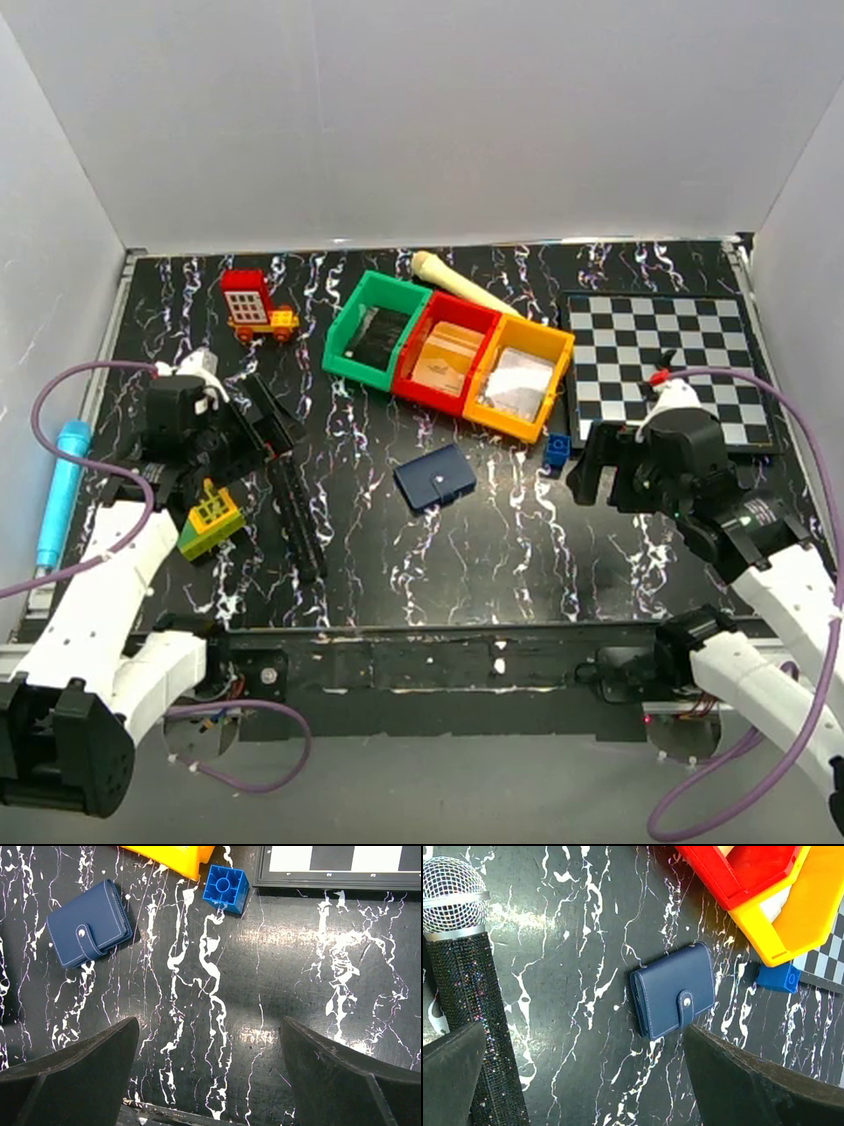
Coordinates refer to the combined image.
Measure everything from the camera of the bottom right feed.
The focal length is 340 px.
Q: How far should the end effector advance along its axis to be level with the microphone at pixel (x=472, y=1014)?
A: 5.0 cm
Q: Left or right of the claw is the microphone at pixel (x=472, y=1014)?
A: left
